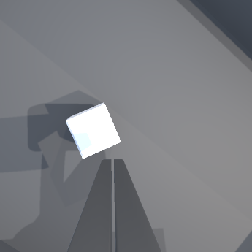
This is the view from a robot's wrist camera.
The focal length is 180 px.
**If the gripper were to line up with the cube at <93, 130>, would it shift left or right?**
left

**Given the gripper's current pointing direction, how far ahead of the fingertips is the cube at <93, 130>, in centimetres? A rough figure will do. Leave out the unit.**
2

